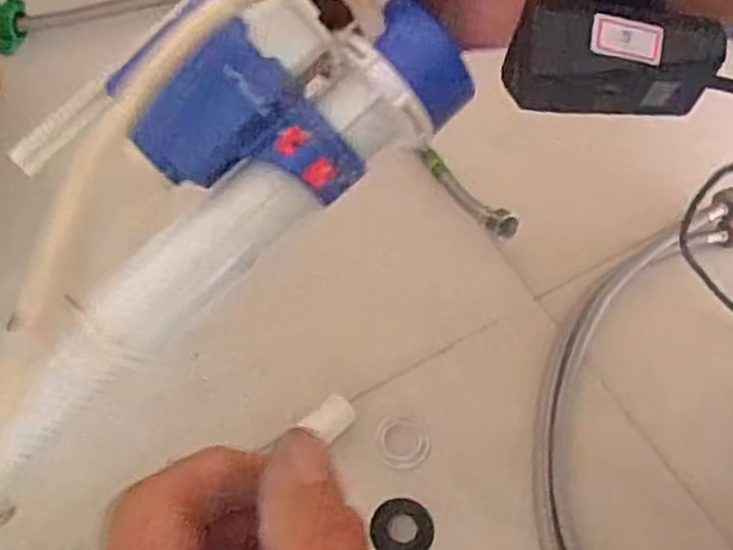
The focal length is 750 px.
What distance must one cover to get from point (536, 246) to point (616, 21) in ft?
1.196

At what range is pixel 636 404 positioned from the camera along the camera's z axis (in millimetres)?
549

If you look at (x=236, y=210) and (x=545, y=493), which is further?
(x=545, y=493)

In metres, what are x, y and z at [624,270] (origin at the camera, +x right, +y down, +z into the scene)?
(0.203, -0.002, 0.587)

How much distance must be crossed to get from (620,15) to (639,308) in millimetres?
365

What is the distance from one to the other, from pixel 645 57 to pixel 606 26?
17 mm

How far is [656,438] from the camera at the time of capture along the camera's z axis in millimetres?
537

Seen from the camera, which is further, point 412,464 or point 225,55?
point 412,464

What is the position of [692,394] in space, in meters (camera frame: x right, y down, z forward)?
(0.245, 0.090, 0.552)

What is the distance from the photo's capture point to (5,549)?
1.574 feet

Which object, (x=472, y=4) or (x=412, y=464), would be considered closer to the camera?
(x=472, y=4)

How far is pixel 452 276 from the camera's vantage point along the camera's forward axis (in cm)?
59.8

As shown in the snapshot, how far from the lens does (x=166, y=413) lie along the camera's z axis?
54.0cm

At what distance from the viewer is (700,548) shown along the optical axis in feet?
1.615

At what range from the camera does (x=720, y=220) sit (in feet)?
1.966

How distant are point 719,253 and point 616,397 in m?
0.153

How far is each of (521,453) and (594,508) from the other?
6.2cm

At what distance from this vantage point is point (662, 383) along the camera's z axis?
55.6 centimetres

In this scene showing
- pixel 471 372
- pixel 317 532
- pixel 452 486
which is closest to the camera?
pixel 317 532

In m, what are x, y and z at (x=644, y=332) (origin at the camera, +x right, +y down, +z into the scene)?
(0.215, 0.046, 0.572)

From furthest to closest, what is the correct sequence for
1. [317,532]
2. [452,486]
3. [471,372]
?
[471,372] → [452,486] → [317,532]

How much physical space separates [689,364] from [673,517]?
119 mm

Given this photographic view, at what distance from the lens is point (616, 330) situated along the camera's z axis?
0.573 metres
